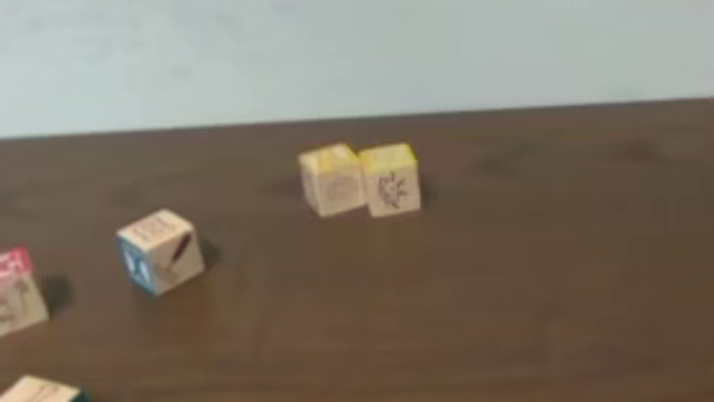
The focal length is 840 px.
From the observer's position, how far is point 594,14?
1.825ft

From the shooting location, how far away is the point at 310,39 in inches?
23.36

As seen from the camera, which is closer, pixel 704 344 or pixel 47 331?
pixel 704 344

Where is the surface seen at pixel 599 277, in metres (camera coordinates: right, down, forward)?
(0.121, 0.038, 0.407)

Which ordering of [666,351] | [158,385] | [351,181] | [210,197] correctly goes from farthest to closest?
[210,197] > [351,181] > [158,385] > [666,351]

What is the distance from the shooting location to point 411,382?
0.36 meters

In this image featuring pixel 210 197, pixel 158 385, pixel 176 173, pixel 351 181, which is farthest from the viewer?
pixel 176 173

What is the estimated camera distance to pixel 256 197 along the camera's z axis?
1.733ft

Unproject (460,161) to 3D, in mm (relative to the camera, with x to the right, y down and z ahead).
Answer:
(68, -25, 537)

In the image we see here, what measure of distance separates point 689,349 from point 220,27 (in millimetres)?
389

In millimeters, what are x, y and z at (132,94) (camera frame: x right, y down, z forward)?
(-160, -77, 633)

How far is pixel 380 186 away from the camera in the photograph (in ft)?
1.59

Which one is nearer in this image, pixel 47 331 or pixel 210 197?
pixel 47 331

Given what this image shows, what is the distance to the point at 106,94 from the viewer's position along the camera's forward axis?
635 millimetres

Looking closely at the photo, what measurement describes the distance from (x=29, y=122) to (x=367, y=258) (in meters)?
0.34

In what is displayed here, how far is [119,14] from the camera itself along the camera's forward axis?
603 mm

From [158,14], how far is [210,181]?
131 mm

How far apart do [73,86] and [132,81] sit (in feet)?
0.15

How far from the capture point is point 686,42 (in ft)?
1.83

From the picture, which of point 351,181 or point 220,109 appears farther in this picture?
point 220,109

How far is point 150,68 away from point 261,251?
0.21 meters

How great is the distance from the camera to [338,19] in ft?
1.91

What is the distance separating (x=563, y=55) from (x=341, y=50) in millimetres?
155
